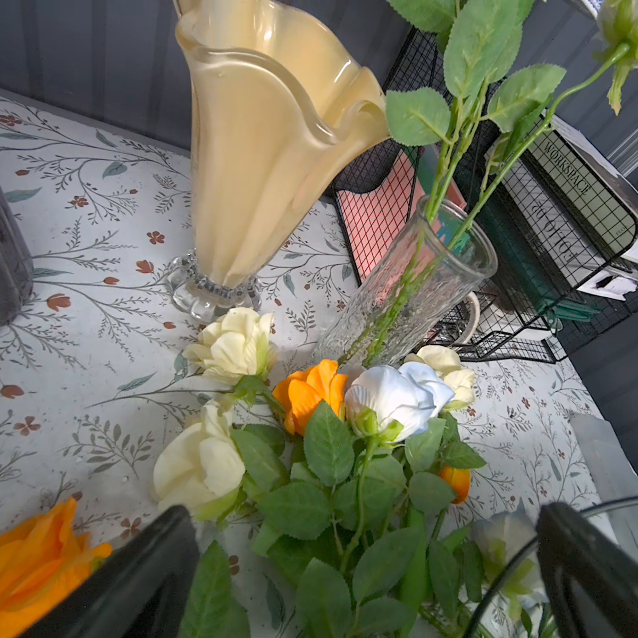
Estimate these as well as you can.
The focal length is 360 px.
Answer right or left: which side of the cream-yellow wavy-rimmed vase is the gripper on in the image?

Right

Which way does the cream-yellow wavy-rimmed vase need to move relative to the camera to reach the ruffled orange marigold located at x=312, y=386, farther or closer?

Farther

Answer right or left: which side of the ruffled orange marigold is the gripper on in the image?

Right

On the screen, which way vertically is the ruffled orange marigold from the cream-yellow wavy-rimmed vase? Up or down?

Down

